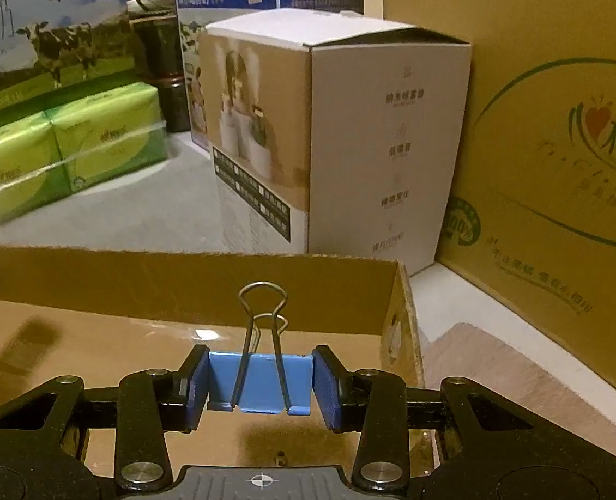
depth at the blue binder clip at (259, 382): 0.124 m
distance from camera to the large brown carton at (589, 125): 0.186 m
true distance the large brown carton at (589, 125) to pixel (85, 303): 0.349 m
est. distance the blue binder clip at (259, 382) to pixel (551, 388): 0.214 m
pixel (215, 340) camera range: 0.256 m
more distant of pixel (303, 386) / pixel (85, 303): pixel (85, 303)
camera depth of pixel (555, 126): 0.206 m
